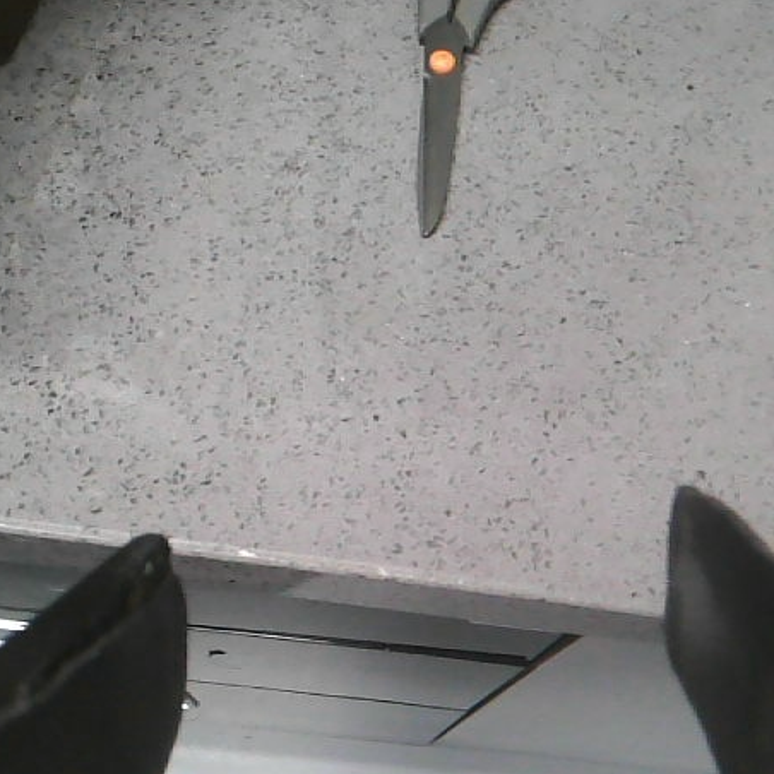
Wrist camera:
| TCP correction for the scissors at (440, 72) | right 0.6 cm and up 5.9 cm |
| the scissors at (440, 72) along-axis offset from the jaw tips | 25.2 cm |
